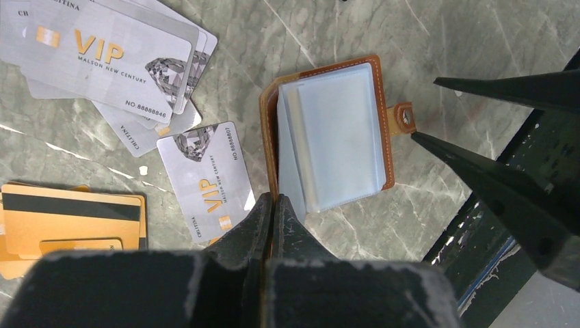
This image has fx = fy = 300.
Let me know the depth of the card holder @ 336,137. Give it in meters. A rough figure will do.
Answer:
0.20 meters
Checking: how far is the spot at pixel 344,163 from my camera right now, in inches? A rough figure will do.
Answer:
8 inches
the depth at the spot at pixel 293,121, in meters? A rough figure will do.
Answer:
0.19 meters
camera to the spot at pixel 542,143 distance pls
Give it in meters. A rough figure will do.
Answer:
0.26 meters
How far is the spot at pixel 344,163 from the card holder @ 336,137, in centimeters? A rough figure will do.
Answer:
2 centimeters
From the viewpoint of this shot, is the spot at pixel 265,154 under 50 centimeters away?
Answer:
yep
